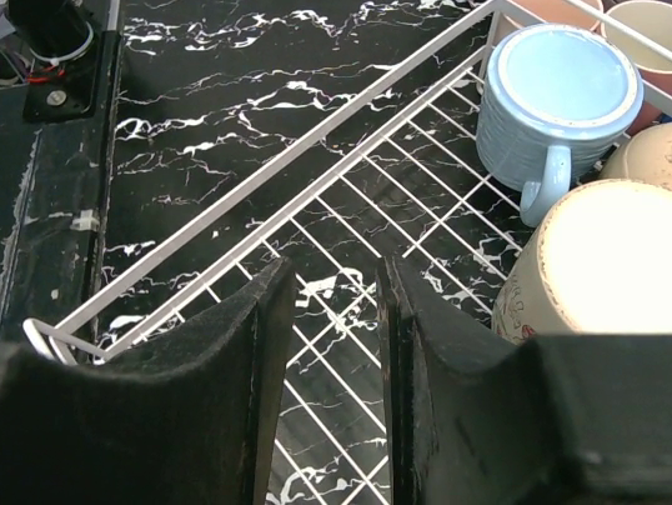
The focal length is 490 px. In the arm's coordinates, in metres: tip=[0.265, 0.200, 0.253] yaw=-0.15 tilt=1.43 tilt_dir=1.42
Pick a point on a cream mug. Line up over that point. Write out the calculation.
Cream mug: pixel (625, 258)
Spot straight below the gripper: (357, 404)
Offset right in the image ~ 0.131 m
Offset up in the image ~ 0.035 m
Image right, in the arm's axes = (cos(yaw), sin(yaw)) = (cos(-0.15), sin(-0.15)) = (0.989, -0.149)
Image up, in the arm's axes = (-sin(yaw), cos(yaw)) = (0.149, 0.989)
Move = offset right * image right + offset up * image up = 0.131 * (0.989, -0.149) + 0.035 * (0.149, 0.989) = (0.135, 0.015) m
Target = tip + move = (0.265, 0.200) + (0.135, 0.015) = (0.400, 0.215) m
Length of the move = sqrt(0.135**2 + 0.015**2) = 0.136 m
Lined up already (within 0.02 m)? 0.136 >= 0.02, so no
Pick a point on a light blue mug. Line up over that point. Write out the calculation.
Light blue mug: pixel (563, 93)
Spot straight below the gripper: (357, 404)
Offset right in the image ~ 0.139 m
Offset up in the image ~ 0.164 m
Image right, in the arm's axes = (cos(yaw), sin(yaw)) = (cos(-0.15), sin(-0.15)) = (0.989, -0.149)
Image up, in the arm's axes = (-sin(yaw), cos(yaw)) = (0.149, 0.989)
Move = offset right * image right + offset up * image up = 0.139 * (0.989, -0.149) + 0.164 * (0.149, 0.989) = (0.162, 0.141) m
Target = tip + move = (0.265, 0.200) + (0.162, 0.141) = (0.427, 0.341) m
Length of the move = sqrt(0.162**2 + 0.141**2) = 0.215 m
Lined up already (within 0.02 m)? 0.215 >= 0.02, so no
